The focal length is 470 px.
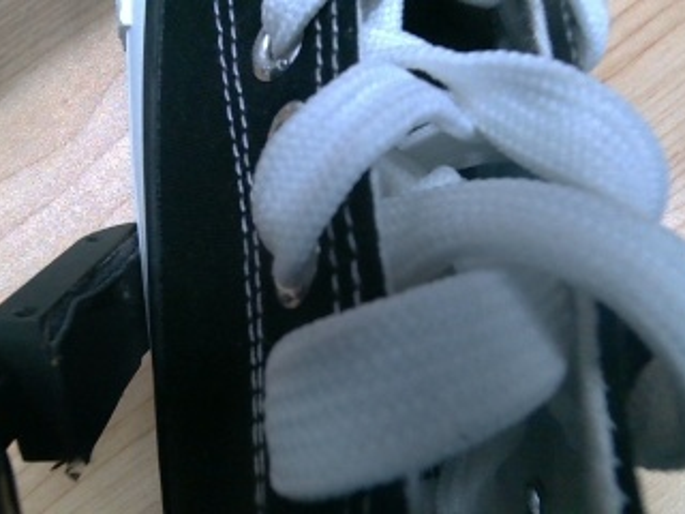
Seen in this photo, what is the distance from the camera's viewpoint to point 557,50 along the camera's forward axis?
0.255 ft

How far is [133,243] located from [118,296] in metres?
0.013

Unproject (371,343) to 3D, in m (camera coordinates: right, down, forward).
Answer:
(0.003, 0.010, 0.054)

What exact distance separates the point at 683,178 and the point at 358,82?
0.368 ft

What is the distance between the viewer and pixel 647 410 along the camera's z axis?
60 millimetres

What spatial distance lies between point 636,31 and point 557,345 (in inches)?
4.33

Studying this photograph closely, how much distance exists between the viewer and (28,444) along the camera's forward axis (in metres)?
0.066

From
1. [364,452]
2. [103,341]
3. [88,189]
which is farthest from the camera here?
[88,189]

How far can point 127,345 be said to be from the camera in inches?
3.29

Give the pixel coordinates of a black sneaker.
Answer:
(200, 266)

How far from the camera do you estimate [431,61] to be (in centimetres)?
6.6

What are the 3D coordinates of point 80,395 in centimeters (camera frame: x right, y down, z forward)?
(-4.1, 2.2, 7.0)

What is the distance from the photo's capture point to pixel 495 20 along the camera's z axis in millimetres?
85

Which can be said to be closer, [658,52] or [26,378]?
[26,378]

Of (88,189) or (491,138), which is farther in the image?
(88,189)

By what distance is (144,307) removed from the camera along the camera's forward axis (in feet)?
0.290

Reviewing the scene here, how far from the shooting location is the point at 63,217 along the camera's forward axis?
107 millimetres
